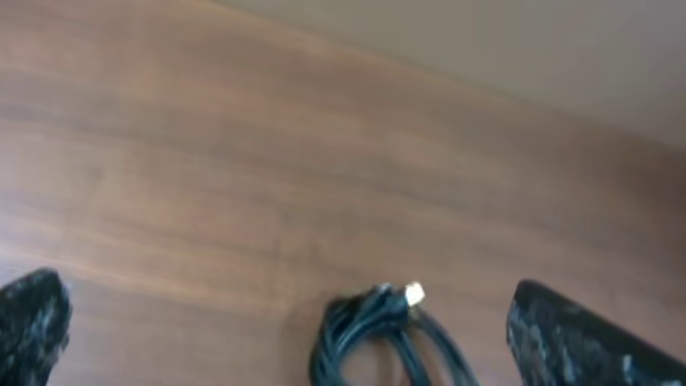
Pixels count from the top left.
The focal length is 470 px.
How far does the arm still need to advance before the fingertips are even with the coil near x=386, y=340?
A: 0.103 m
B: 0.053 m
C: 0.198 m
C
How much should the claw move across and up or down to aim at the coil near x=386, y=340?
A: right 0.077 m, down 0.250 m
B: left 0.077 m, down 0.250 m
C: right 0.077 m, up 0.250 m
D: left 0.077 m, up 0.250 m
A
